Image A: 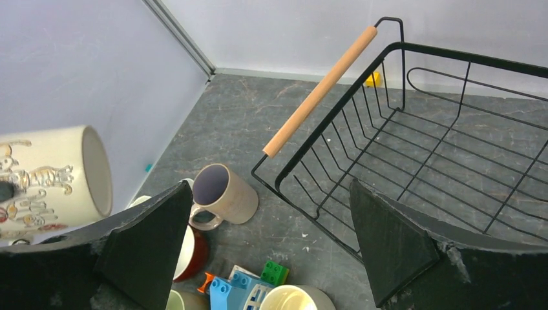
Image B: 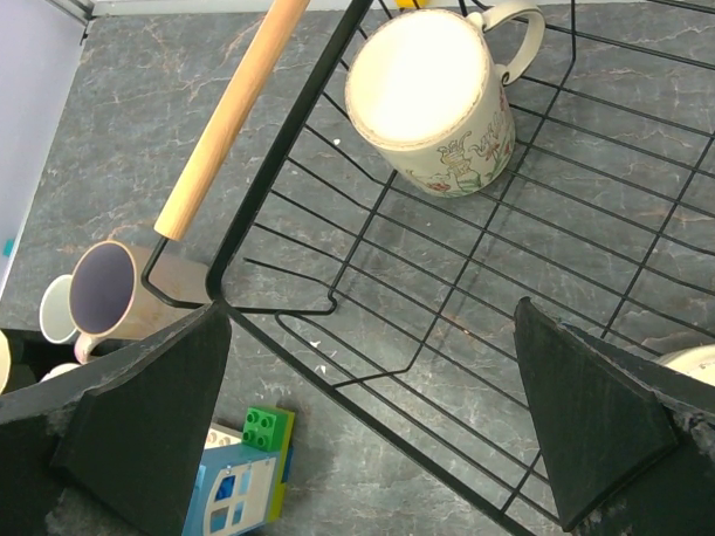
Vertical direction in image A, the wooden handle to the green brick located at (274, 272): down.
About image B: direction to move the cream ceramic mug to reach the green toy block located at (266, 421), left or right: left
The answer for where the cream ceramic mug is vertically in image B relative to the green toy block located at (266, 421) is up.
